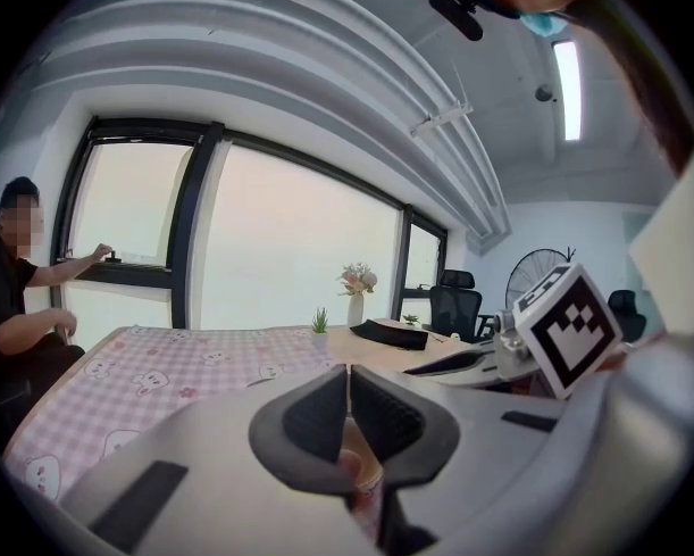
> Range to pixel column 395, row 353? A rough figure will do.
about 0.60 m
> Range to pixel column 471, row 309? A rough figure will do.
about 1.44 m
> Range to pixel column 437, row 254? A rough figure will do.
about 2.14 m
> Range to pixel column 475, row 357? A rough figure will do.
about 0.14 m
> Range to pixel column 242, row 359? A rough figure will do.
about 0.41 m
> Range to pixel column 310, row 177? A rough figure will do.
about 1.12 m
